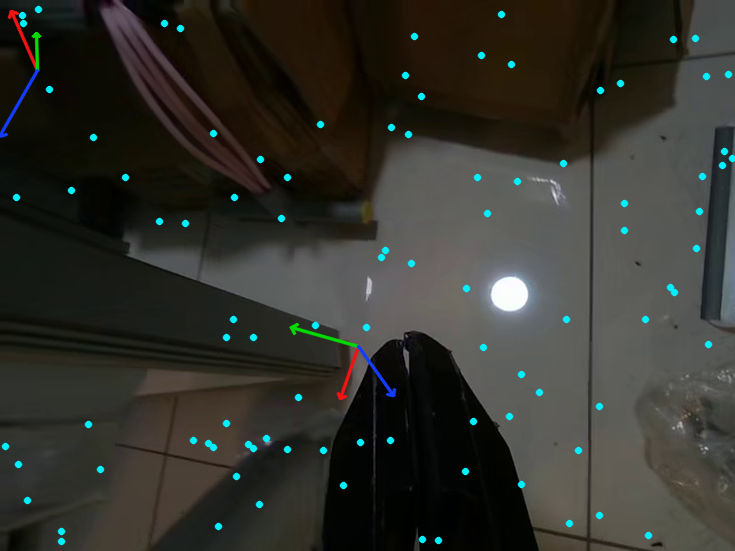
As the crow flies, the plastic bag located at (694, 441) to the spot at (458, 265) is 12.7 in.
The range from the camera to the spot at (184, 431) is 27.8 in.
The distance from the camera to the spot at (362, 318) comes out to 25.7 in.
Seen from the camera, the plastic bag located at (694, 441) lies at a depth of 19.1 in.
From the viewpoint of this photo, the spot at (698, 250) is 21.8 in away.
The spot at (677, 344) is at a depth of 20.9 in.
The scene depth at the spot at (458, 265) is 24.9 in.
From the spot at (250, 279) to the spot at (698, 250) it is 24.2 in.
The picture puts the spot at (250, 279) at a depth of 29.0 in.
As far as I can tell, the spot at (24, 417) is 10.3 in from the camera.
